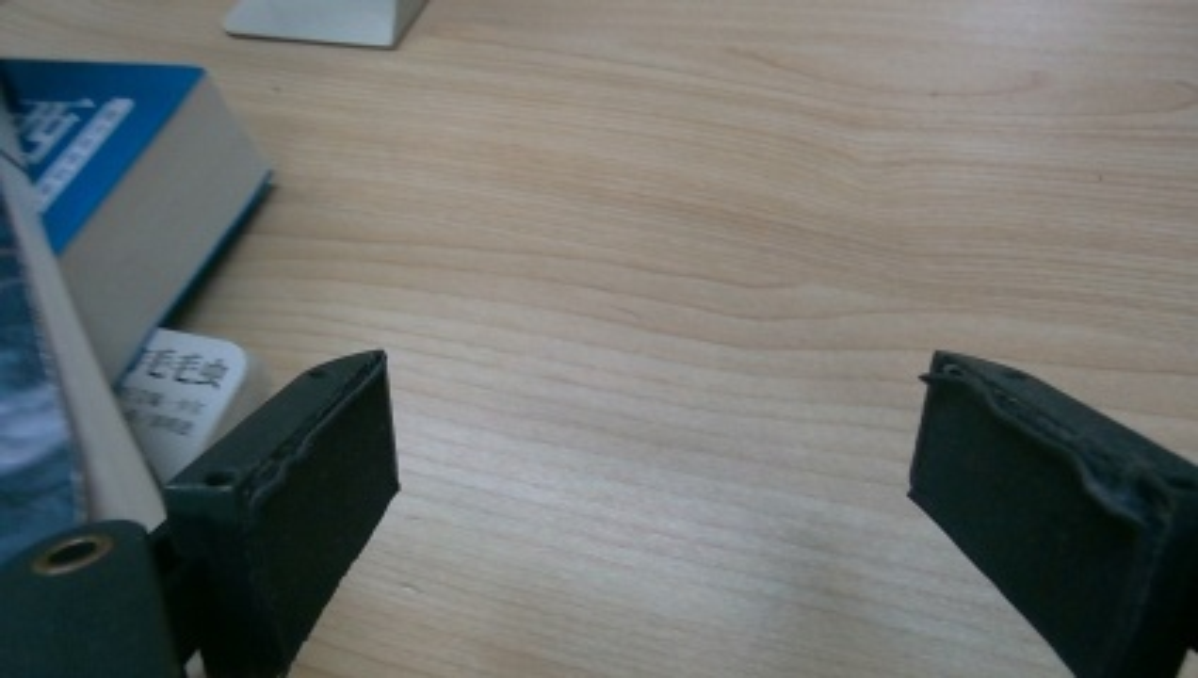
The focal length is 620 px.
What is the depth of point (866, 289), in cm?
15.9
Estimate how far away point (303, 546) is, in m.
0.068
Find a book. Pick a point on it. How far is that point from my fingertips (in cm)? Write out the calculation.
Where the fingertips would meet: at (646, 374), depth: about 11.2 cm
Book: at (142, 159), depth: about 15.3 cm
Ahead = object depth - fingertip depth = 15.3 - 11.2 = 4.1 cm
Right of the fingertips: about -12.3 cm
Down from the fingertips: about -5.1 cm
Straight-line distance = sqrt(ahead^2 + right^2 + down^2) = sqrt(4.1^2 + (-12.3)^2 + (-5.1)^2) = 13.9 cm
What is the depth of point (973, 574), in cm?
12.4
